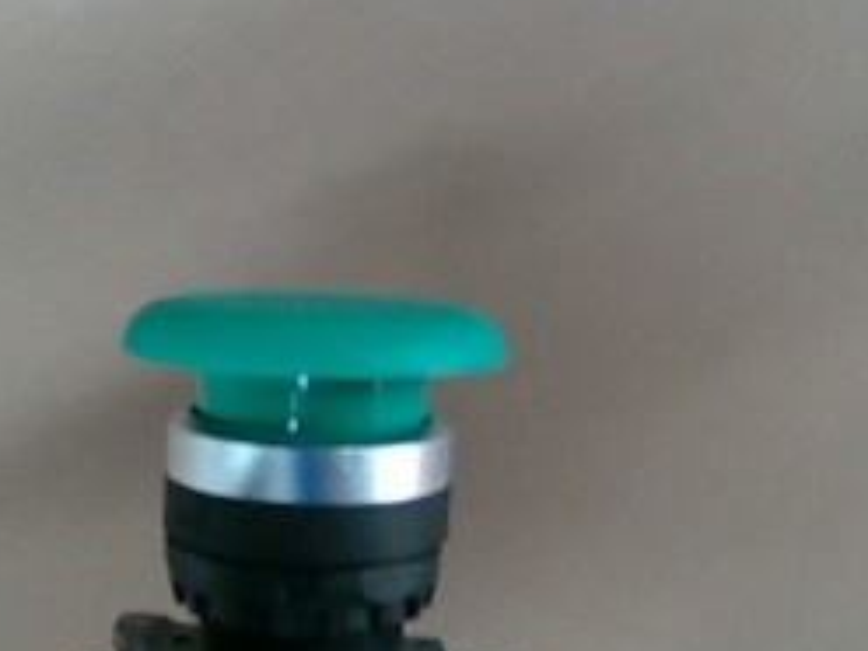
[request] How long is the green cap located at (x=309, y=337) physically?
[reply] 3.4 centimetres.
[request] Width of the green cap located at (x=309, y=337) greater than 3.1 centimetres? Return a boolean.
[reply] False
